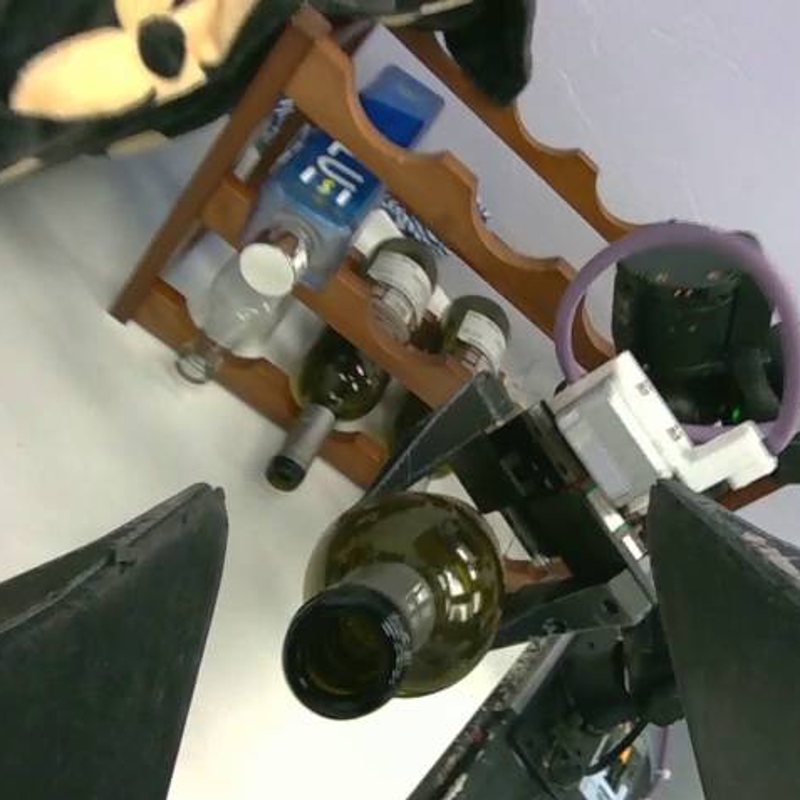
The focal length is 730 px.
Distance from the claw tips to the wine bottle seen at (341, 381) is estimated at 16.8 in.
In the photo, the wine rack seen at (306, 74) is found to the left of the gripper.
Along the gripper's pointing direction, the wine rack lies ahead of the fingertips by 12.5 in.
